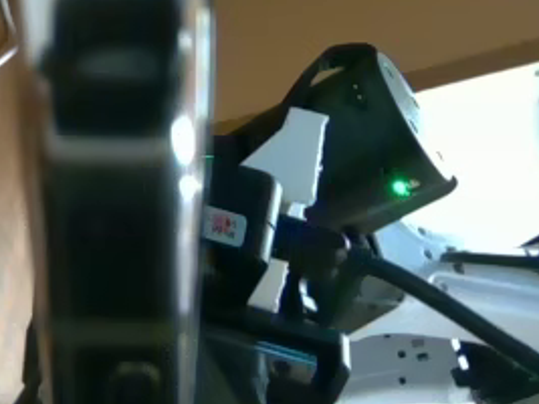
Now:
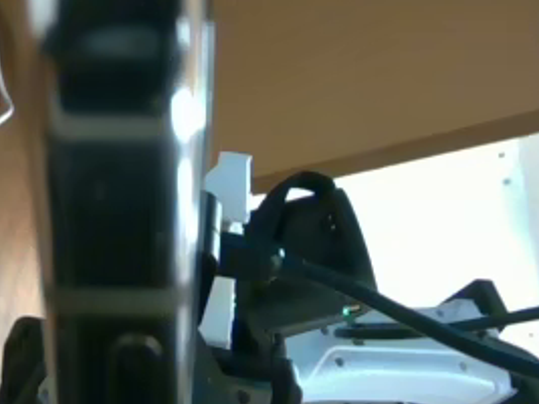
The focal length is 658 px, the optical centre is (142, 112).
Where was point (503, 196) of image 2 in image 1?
[537, 116]
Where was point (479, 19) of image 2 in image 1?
out of view
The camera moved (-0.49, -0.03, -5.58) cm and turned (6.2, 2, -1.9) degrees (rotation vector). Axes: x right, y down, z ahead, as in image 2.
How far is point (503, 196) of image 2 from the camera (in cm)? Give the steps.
Same point in image 1: (537, 116)
Lens distortion: small
Without the rotation = (537, 116) rotated by (-6.2, -2, 1.9) degrees = (508, 199)
Parallax in x = 508 − 503 = 5 px, too small to triangulate
Depth by eye ≈ 288.0 cm
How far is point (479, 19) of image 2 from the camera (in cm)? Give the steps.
Same point in image 1: out of view, so can't triangulate
Depth by eye ≈ 89.0 cm
